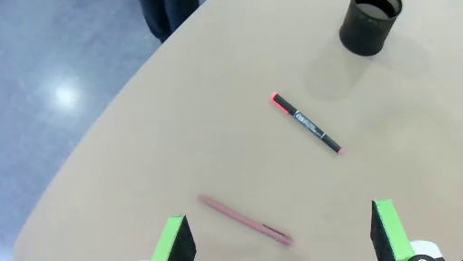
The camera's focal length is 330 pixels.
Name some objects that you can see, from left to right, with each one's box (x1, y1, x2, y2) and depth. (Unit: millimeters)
pink pen: [199, 195, 293, 246], 431 mm
black marker pen: [271, 92, 343, 153], 502 mm

